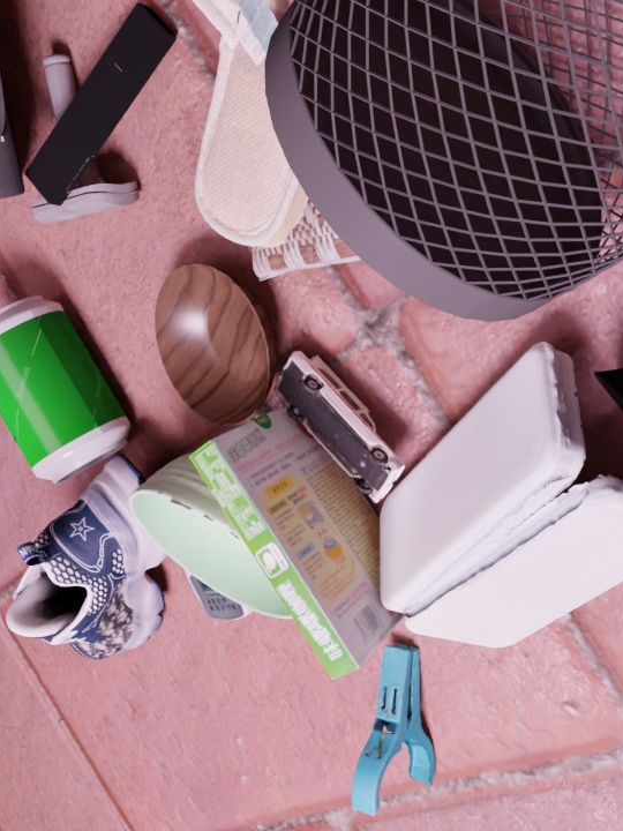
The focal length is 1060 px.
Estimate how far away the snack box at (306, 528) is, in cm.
70.9
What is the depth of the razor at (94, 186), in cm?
78.5
